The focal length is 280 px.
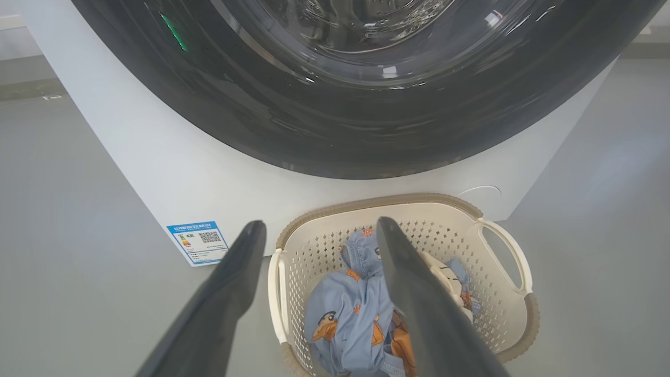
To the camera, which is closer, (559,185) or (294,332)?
(294,332)

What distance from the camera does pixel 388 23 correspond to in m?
0.285

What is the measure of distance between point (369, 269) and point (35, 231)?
65.2cm

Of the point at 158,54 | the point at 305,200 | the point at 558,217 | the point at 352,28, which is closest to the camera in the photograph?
the point at 158,54

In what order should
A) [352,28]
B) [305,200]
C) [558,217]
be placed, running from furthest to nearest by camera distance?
[558,217] → [305,200] → [352,28]

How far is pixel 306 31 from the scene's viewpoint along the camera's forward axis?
270 millimetres

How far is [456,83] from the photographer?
0.271 m

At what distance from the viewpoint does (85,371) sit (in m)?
0.373

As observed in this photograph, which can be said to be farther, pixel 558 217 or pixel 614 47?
pixel 558 217

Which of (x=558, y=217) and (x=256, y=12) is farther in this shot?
(x=558, y=217)

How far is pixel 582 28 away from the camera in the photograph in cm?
22.9

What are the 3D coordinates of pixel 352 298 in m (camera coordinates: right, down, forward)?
(0.020, 0.132, 0.344)

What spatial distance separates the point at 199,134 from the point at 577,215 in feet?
2.221

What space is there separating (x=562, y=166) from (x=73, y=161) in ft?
3.751

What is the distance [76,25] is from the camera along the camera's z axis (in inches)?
8.12

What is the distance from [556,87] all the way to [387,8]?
0.589 ft

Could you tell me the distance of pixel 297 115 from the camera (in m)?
0.266

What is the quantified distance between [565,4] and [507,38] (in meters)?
0.048

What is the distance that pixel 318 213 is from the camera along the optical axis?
0.397 m

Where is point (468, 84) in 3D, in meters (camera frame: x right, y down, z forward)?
(0.129, -0.100, 0.269)

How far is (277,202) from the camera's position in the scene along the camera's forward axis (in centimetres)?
39.5

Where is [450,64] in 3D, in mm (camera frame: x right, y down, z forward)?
(116, -125, 281)

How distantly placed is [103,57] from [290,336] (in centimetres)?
31.9
